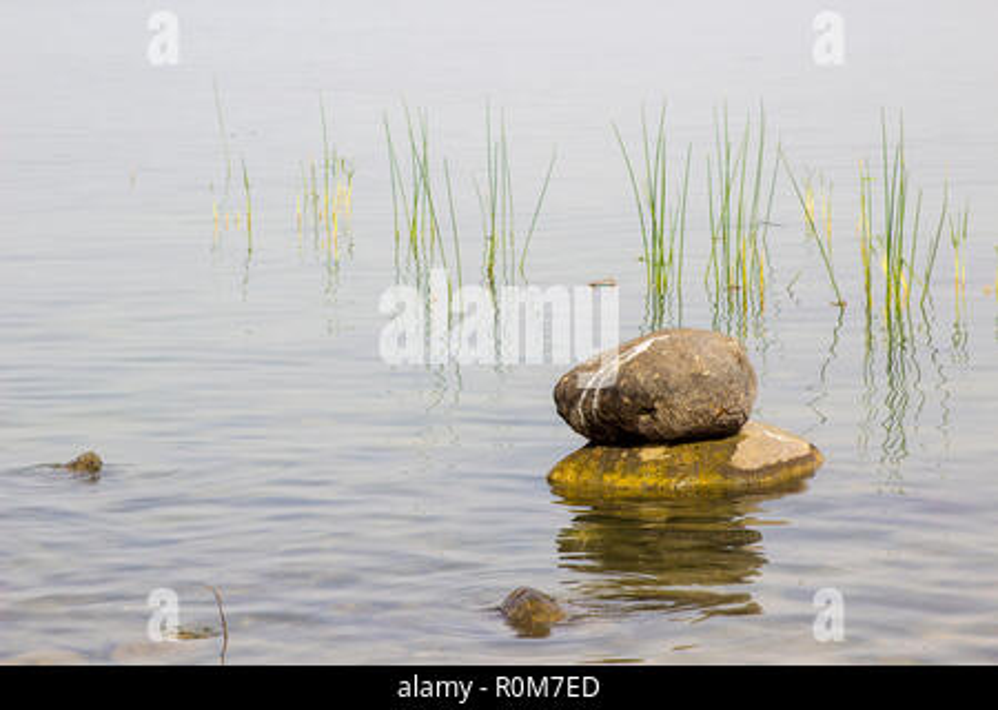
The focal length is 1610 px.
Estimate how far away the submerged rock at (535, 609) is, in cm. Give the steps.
Edges: (509, 592), (550, 633)
Physical size: about 31.4 cm
Size in pixels = sqrt((550 - 509)^2 + (633 - 592)^2) = 58 px
Depth = focal length * physical size / size in pixels = 1610 * 31.4 / 58 = 871.6 cm
